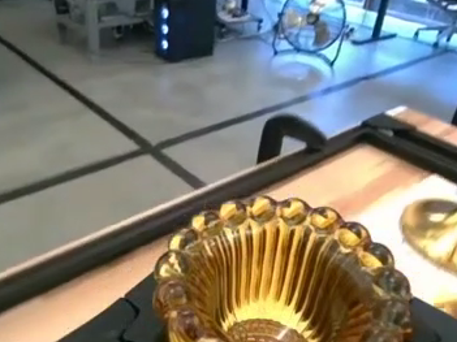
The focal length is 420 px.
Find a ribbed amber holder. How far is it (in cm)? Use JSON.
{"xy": [283, 294], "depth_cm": 8.9}
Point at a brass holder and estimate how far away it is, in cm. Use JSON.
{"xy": [453, 232], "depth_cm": 23.6}
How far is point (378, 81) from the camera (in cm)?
332.3
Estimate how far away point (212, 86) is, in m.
3.097
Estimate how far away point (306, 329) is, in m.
0.089
